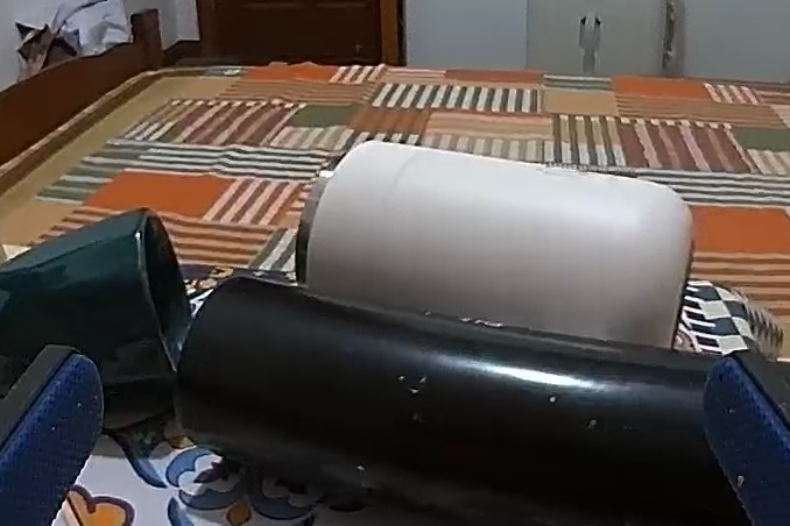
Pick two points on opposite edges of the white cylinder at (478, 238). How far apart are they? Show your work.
Physical span ~ 13.5 cm
Edge pixels: (304, 213), (688, 269)
Apparent span = sqrt((688 - 304)**2 + (269 - 213)**2) = 388 px
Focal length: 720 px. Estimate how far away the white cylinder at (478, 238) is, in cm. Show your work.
Depth = focal length * physical span / apparent span = 720 * 13.5 / 388 = 25.1 cm
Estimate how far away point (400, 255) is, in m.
0.240
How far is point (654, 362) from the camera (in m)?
0.180
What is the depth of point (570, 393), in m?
0.174
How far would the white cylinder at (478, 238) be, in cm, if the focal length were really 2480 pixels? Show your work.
Depth = focal length * physical span / apparent span = 2480 * 13.5 / 388 = 86.3 cm
